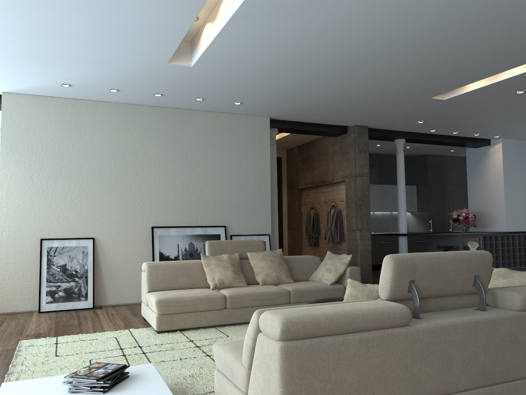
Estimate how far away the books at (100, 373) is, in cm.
272.1
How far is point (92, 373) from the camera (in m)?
2.720
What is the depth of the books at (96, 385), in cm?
271.7
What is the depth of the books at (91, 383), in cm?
272.4
